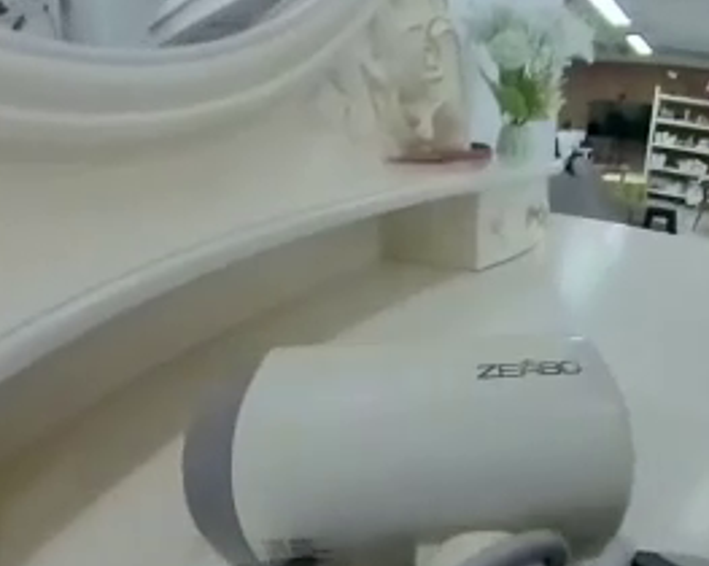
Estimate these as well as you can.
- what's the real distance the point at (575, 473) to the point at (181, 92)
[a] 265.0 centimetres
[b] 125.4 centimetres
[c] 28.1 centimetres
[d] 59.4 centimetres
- c
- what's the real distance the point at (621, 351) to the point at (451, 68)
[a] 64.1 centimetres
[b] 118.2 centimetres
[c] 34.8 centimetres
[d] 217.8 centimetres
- c
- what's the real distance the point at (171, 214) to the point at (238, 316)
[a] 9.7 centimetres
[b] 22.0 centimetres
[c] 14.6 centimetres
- a
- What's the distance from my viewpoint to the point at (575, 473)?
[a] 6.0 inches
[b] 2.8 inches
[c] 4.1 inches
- b
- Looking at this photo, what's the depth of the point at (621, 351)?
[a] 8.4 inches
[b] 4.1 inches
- a
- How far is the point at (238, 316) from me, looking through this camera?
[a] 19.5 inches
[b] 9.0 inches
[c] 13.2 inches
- c
